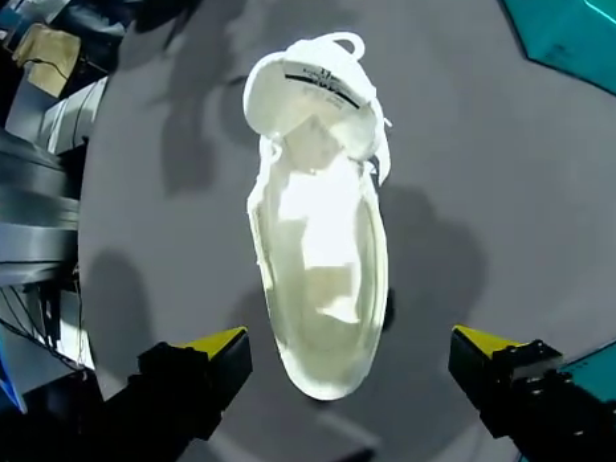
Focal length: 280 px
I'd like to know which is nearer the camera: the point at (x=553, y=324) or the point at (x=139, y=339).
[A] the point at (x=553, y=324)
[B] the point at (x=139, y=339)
[A] the point at (x=553, y=324)
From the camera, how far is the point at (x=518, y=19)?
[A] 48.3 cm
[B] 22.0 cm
[B] 22.0 cm
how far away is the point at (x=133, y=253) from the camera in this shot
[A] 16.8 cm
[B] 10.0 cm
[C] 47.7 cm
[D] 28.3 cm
[D] 28.3 cm
